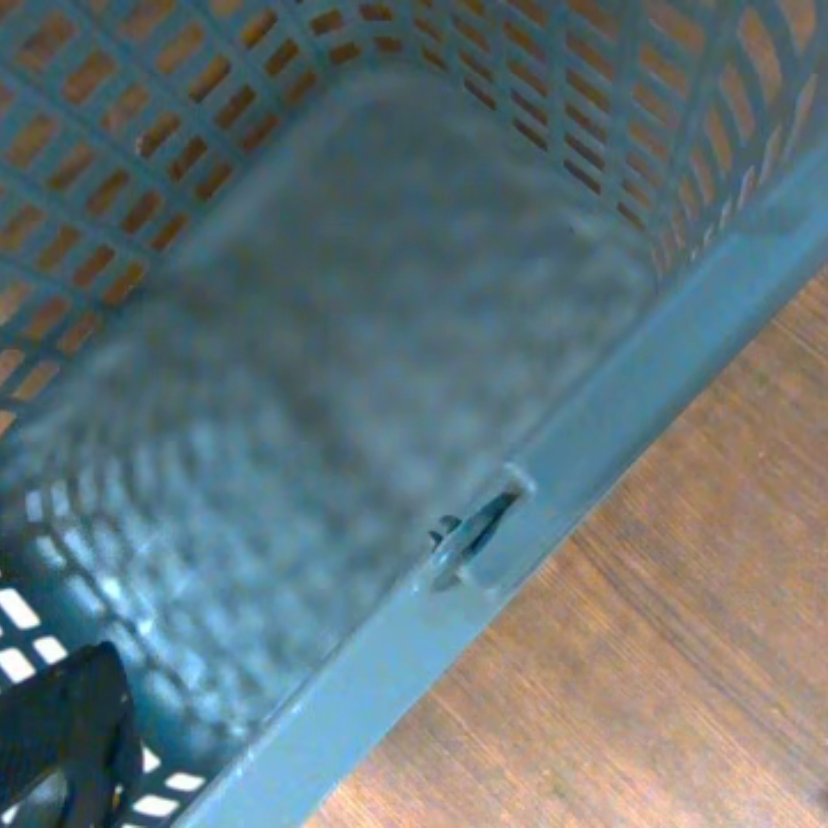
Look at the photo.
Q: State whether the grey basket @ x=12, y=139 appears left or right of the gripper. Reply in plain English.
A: Relative to my fingers, the grey basket is on my left.
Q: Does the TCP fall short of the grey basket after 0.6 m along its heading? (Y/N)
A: N.
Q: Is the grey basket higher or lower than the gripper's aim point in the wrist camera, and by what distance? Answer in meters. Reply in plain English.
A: The TCP, moving up or down in the tool frame to center on the grey basket, needs to go 0.042 m up.
